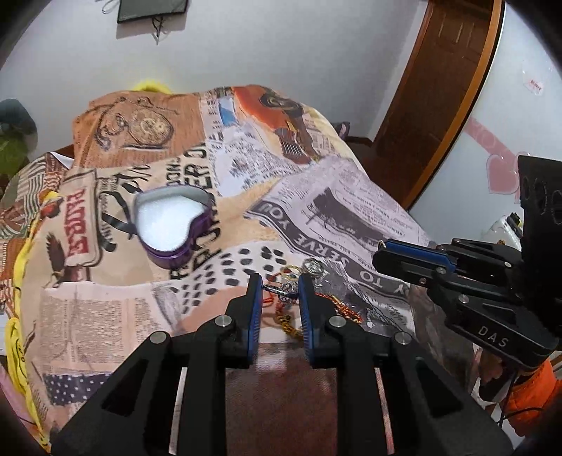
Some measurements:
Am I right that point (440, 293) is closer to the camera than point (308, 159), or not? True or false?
true
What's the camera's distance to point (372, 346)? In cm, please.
6.7 cm
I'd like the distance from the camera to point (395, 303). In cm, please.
17.5 cm
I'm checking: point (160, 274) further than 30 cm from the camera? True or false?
false
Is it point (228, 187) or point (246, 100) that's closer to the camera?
point (228, 187)
